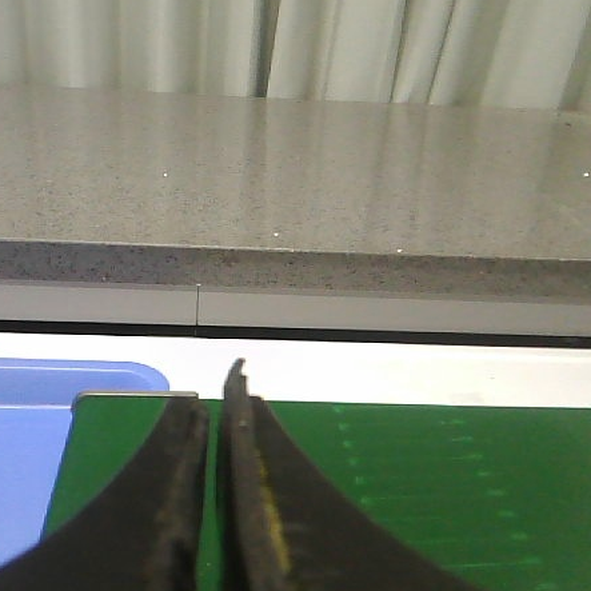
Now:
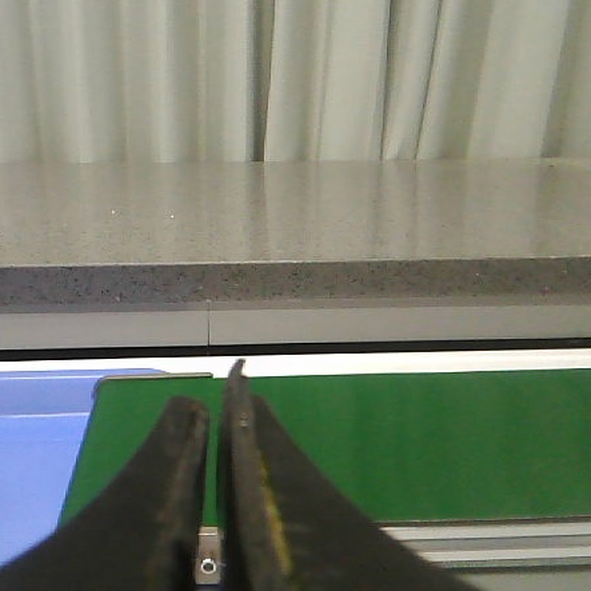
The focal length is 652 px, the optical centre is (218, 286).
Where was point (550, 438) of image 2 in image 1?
[542, 499]
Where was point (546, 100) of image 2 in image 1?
[571, 50]
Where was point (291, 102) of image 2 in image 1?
[300, 35]
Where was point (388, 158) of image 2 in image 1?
[400, 100]
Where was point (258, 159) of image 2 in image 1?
[260, 94]
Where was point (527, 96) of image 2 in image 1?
[552, 44]
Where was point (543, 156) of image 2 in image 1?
[561, 109]
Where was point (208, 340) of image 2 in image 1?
[196, 321]
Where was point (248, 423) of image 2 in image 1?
on the gripper
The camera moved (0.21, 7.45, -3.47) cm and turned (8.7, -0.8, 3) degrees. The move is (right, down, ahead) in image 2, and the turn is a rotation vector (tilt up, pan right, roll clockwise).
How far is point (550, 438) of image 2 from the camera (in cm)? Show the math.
Same point in image 1: (542, 499)
Lens distortion: small
Corrected for the turn = (542, 499) rotated by (-8.7, 0.8, -3) degrees = (589, 598)
Parallax in y = 598 − 438 = 160 px
Pixels from centre = 598 − 286 = 312 px
Depth = (focal length × move down − pixels from centre × move ahead) / parallax = (652 × 7.45 − 312 × (-3.47)) / 160 = (4857.4 − (-1082.64)) / 160 = 5940.04 / 160 = 37.1 cm
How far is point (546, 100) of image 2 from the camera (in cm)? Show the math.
Same point in image 1: (571, 50)
Lens distortion: small
Corrected for the turn = (571, 50) rotated by (-8.7, 0.8, -3) degrees = (557, 138)
Parallax in y = 138 − 100 = 38 px
Pixels from centre = 138 − 286 = -148 px
Depth = (focal length × move down − pixels from centre × move ahead) / parallax = (652 × 7.45 − (-148) × (-3.47)) / 38 = (4857.4 − 513.56) / 38 = 4343.84 / 38 = 114.3 cm
